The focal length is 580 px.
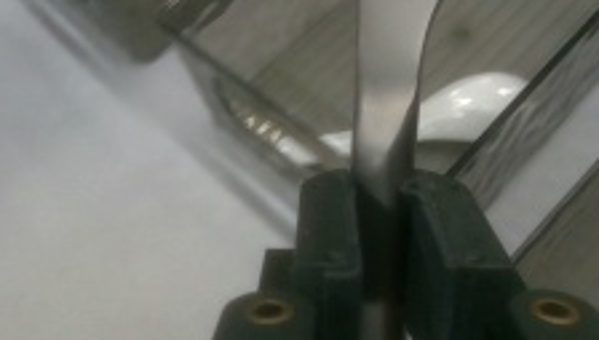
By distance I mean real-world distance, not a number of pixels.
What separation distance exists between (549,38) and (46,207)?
11.19 inches

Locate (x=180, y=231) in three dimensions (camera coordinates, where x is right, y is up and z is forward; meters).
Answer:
(-0.059, -0.031, 0.293)

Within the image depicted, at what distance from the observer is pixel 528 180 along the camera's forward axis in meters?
0.272

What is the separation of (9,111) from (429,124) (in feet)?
0.817

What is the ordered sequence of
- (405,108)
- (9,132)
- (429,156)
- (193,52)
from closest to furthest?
(405,108) < (193,52) < (429,156) < (9,132)

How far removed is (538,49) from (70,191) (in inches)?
10.33

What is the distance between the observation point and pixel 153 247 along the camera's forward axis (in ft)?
0.956

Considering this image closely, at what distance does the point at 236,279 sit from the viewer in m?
0.274

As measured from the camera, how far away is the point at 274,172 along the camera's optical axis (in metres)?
0.300

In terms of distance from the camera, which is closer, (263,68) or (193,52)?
(193,52)

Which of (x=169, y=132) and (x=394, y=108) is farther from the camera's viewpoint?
(x=169, y=132)

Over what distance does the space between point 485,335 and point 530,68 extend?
261 millimetres

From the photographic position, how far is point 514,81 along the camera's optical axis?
0.917ft

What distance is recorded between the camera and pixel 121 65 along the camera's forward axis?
35.9 centimetres

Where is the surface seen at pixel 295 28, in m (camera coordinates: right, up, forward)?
(-0.002, 0.082, 0.337)

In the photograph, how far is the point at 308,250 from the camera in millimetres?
76

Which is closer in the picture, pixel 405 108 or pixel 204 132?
pixel 405 108

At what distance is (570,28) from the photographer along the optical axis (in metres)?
0.310

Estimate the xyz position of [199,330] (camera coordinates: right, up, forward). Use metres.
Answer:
(-0.045, -0.073, 0.265)

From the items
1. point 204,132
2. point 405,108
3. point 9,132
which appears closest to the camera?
point 405,108

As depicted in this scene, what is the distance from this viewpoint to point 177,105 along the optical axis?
335 mm

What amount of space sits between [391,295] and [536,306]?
0.029m

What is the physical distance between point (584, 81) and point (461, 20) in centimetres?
8.5
